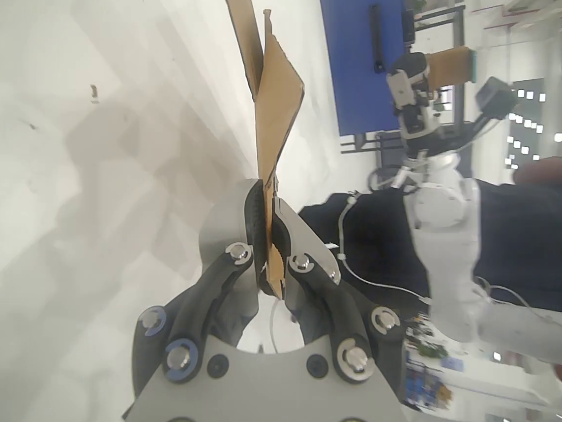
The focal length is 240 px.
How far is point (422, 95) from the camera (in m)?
0.316
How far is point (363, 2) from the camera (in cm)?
49.3
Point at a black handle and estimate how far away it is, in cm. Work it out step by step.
Position in the image: (373, 14)
Edges: (373, 4), (380, 72)
Size in pixels = √((380 - 373)² + (72 - 4)²) = 68 px
True size ≈ 13.9 cm
Distance = focal length · true size / size in pixels = 240 · 13.9 / 68 = 49.1 cm
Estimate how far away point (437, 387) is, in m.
5.120
